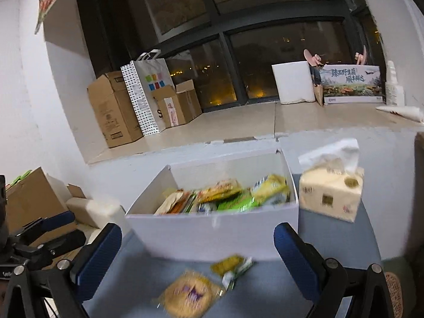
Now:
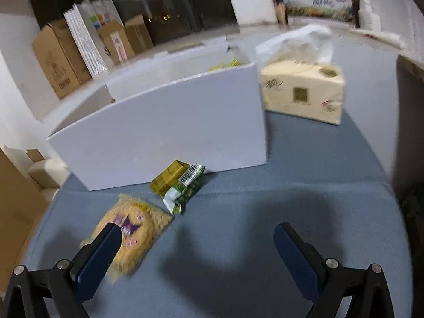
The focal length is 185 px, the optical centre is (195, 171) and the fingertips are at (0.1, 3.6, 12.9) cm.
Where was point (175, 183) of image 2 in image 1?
[232, 269]
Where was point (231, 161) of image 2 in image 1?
[271, 255]
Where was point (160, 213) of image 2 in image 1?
[218, 288]
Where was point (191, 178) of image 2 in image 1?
[243, 266]
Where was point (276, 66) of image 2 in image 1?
[313, 173]
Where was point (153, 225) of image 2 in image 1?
[212, 295]
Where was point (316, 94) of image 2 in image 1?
[339, 201]
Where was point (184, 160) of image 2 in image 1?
[240, 253]
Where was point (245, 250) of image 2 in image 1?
[278, 316]
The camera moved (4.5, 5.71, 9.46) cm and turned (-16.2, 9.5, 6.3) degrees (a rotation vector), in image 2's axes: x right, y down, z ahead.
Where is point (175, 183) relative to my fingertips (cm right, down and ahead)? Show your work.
Same point in image 1: (232, 269)
Lens distortion: too large to triangulate
Depth by eye ≈ 19.7 cm
Right of the camera = (x − centre x) × depth / focal length = (175 − 195) × 19.7 / 185 = -2.1 cm
Down from the camera = (y − centre y) × depth / focal length = (183 − 171) × 19.7 / 185 = 1.3 cm
Offset = (right, down, depth) − fingertips = (-2.1, 1.3, 19.7) − (0.1, 3.6, 12.9) = (-2.2, -2.3, 6.8) cm
Would the fingertips close on that exact spot? no
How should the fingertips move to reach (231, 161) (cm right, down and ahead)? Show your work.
Same point in image 1: (271, 255)
Lens distortion: too large to triangulate
Depth by eye ≈ 21.0 cm
Right of the camera = (x − centre x) × depth / focal length = (231 − 195) × 21.0 / 185 = 4.1 cm
Down from the camera = (y − centre y) × depth / focal length = (161 − 171) × 21.0 / 185 = -1.1 cm
Offset = (right, down, depth) − fingertips = (4.1, -1.1, 21.0) − (0.1, 3.6, 12.9) = (4.0, -4.7, 8.1) cm
Would the fingertips close on that exact spot? no
